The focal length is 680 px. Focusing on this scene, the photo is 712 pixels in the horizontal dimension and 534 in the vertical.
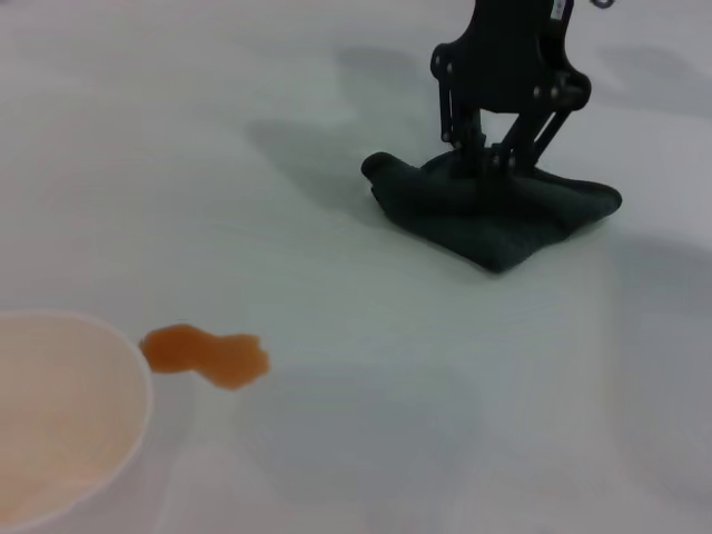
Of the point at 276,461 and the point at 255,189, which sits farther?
the point at 255,189

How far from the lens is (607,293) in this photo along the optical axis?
1.192 feet

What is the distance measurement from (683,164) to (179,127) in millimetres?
341

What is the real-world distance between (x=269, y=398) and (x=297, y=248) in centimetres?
10.0

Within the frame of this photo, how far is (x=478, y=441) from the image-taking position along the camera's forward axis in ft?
0.939

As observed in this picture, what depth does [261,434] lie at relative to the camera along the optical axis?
0.915ft

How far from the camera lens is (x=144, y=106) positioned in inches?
18.15

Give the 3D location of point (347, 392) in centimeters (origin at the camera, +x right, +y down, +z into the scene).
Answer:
(0.0, 5.4, 29.9)

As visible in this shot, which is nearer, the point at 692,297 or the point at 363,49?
the point at 692,297

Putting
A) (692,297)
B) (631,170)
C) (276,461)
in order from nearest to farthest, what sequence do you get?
(276,461), (692,297), (631,170)

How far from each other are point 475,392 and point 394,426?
0.043m

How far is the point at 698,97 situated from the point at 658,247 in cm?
22.4

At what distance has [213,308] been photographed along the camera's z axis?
328 mm

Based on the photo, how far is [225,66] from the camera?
514mm

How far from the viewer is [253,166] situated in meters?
0.420

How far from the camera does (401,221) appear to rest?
0.386 metres

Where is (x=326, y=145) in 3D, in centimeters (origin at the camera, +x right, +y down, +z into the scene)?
(-1.5, -8.2, 44.6)

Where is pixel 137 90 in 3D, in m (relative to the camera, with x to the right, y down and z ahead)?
(-0.147, -0.125, 0.475)

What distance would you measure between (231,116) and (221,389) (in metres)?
0.231

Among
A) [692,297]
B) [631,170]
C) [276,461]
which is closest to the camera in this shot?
[276,461]

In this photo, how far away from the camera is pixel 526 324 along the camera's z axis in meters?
0.340

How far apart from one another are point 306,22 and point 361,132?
0.178 metres

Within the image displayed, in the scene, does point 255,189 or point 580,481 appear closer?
point 580,481
